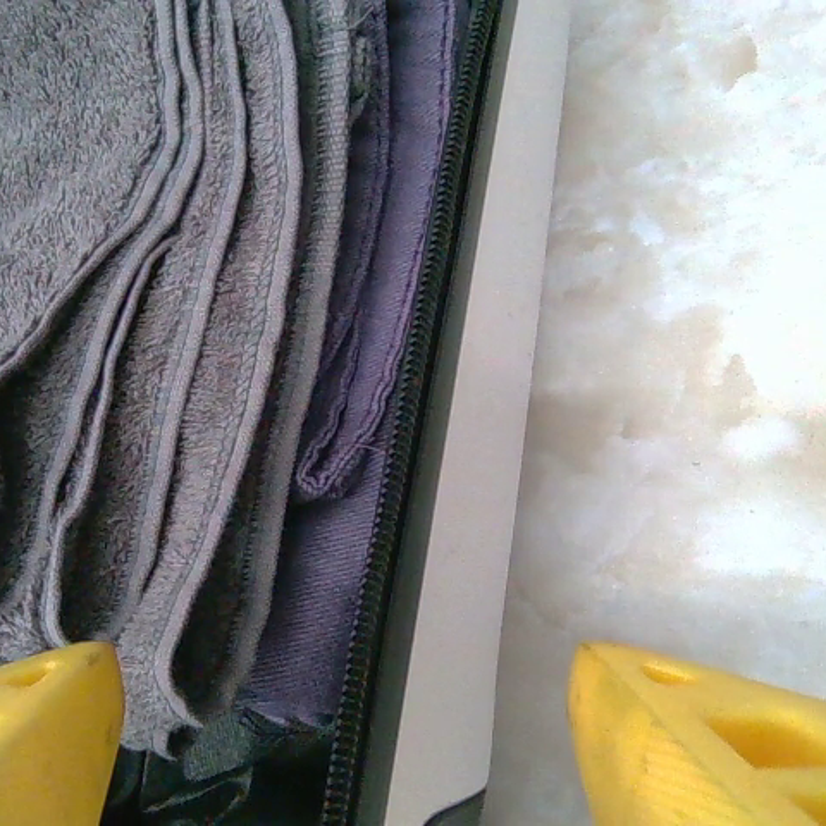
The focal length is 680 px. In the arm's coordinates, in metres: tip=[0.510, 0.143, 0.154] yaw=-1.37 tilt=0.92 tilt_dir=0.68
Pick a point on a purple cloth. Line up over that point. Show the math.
Purple cloth: pixel (296, 678)
Going straight down, the gripper lands at: (578, 664)
Error right in the picture: about -0.046 m
Error up in the picture: about -0.003 m
Picture right, in the arm's axes = (cos(yaw), sin(yaw)) = (cos(-1.37), sin(-1.37)) = (0.199, -0.980)
Picture up, in the arm's axes = (-sin(yaw), cos(yaw)) = (0.980, 0.199)
Move = error right * picture right + error up * picture up = -0.046 * (0.199, -0.980) + (-0.003) * (0.980, 0.199) = (-0.012, 0.044) m
Goal = tip + move = (0.510, 0.143) + (-0.012, 0.044) = (0.498, 0.187) m
Distance to move = sqrt((-0.012)^2 + 0.044^2) = 0.046 m
Lined up before moving (within 0.02 m)? 0.046 >= 0.02, so no
